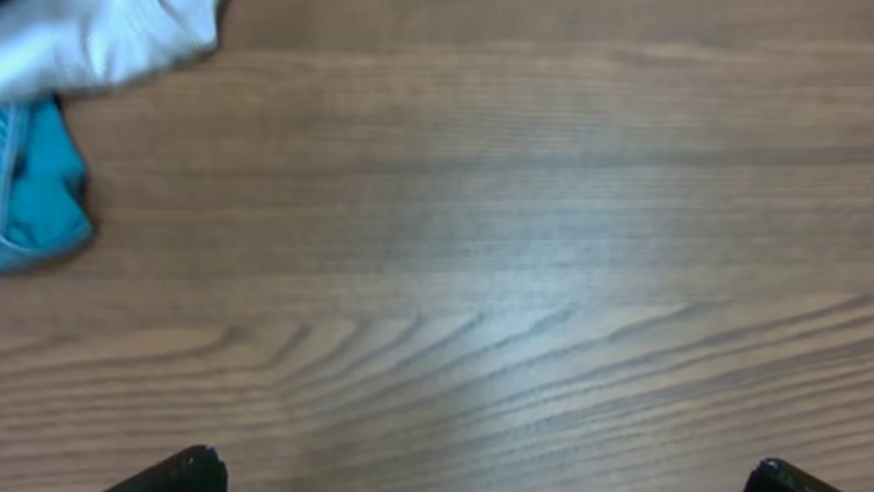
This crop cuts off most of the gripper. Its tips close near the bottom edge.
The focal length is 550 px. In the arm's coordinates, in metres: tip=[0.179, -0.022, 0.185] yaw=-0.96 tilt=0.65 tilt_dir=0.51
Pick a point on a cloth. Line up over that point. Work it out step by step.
Cloth: at (16, 169)
Going straight down, the gripper lands at: (459, 420)
Offset right in the picture ~ -0.234 m
Offset up in the picture ~ 0.127 m
Picture right, in the arm's axes = (cos(yaw), sin(yaw)) = (cos(-0.96), sin(-0.96)) = (0.574, -0.819)
Picture up, in the arm's axes = (-sin(yaw), cos(yaw)) = (0.819, 0.574)
Move = offset right * picture right + offset up * picture up = -0.234 * (0.574, -0.819) + 0.127 * (0.819, 0.574) = (-0.030, 0.265) m
New position = tip + move = (0.179, -0.022) + (-0.030, 0.265) = (0.149, 0.243) m
Distance to move = sqrt((-0.030)**2 + 0.265**2) = 0.267 m
Lined up already (within 0.02 m)? 0.267 >= 0.02, so no
